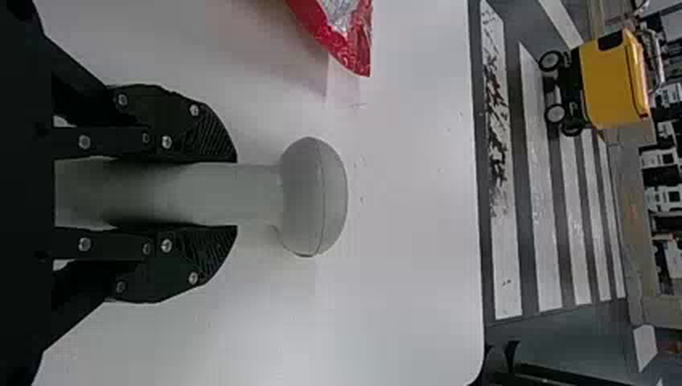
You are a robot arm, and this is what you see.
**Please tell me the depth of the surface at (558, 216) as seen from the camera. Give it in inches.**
123.9

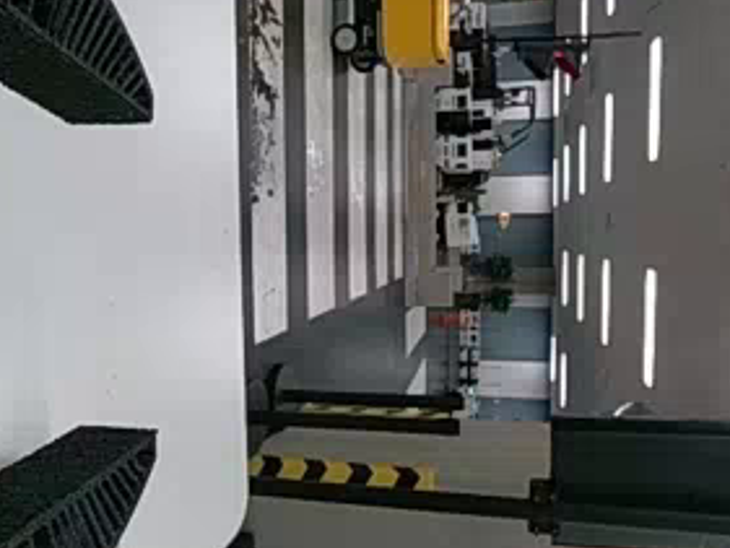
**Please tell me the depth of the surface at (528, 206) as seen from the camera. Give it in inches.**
511.3

